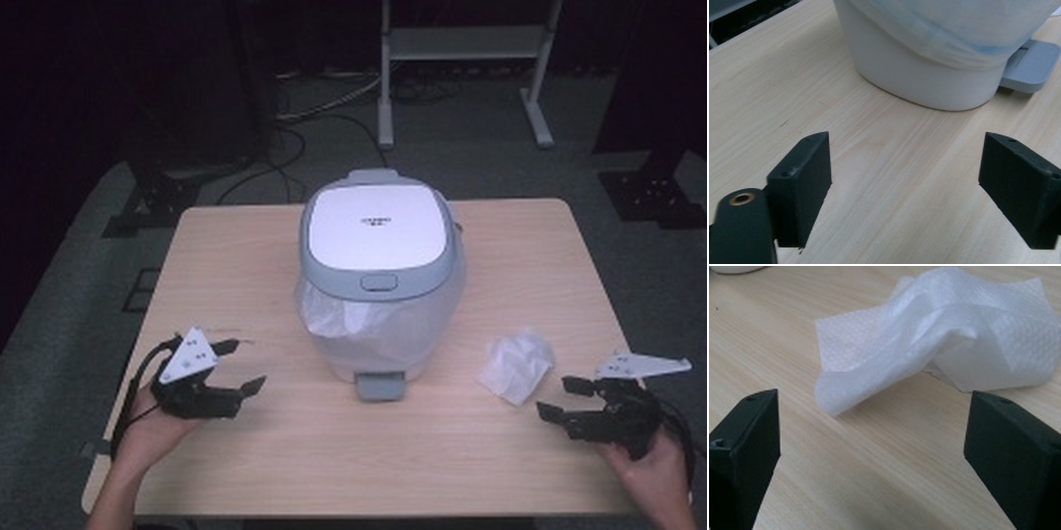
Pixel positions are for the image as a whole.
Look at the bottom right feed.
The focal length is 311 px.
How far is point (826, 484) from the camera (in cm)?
14.1
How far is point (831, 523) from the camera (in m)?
0.131
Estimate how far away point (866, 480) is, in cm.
13.9
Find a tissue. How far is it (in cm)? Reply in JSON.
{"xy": [947, 337], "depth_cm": 11.3}
